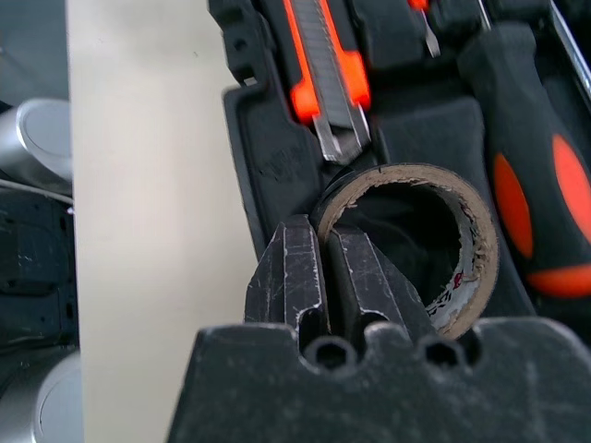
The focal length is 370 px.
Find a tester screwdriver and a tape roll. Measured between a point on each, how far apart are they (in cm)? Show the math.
Tester screwdriver: pixel (538, 171), depth: about 10.8 cm
Tape roll: pixel (460, 304), depth: about 9.5 cm
Offset across the image: about 4.7 cm
Depth offset = 10.8 - 9.5 = 1.3 cm
Straight-line distance = sqrt(offset across the image^2 + depth offset^2) = sqrt(4.7^2 + 1.3^2) = 4.9 cm
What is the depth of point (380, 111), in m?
0.128
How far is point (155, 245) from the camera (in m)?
0.147
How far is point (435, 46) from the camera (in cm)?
13.0
